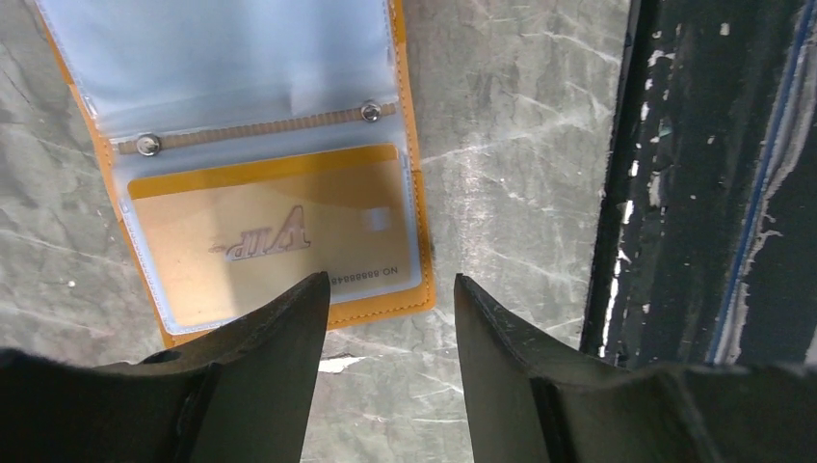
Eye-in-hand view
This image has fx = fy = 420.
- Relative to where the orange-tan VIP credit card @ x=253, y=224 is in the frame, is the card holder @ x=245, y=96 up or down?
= up
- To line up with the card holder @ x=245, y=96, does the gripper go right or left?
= left
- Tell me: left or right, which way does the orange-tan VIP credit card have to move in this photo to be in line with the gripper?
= right
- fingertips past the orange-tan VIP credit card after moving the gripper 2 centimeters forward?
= yes
